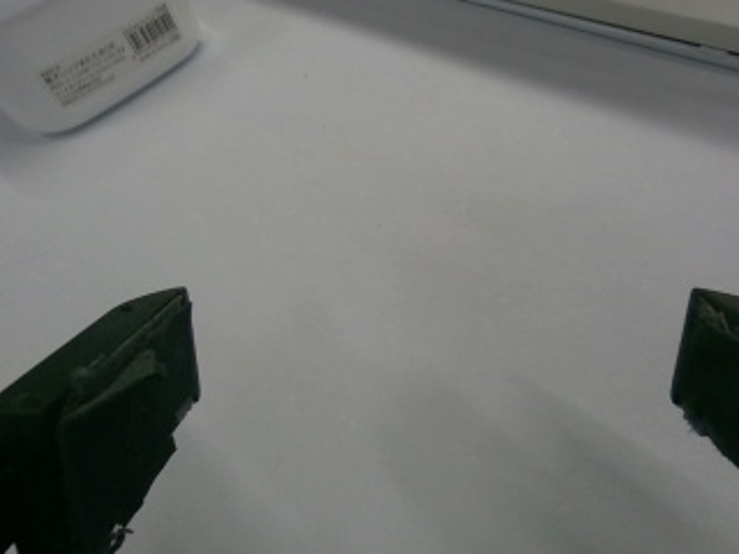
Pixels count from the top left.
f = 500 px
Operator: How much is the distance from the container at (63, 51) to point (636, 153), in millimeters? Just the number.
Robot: 238
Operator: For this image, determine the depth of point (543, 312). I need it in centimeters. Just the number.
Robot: 14.7
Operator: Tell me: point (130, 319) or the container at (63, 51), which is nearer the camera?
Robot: point (130, 319)
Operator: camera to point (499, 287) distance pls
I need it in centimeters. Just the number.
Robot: 15.5
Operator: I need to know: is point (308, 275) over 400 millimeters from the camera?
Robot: no
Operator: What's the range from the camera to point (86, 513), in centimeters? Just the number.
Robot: 6.1
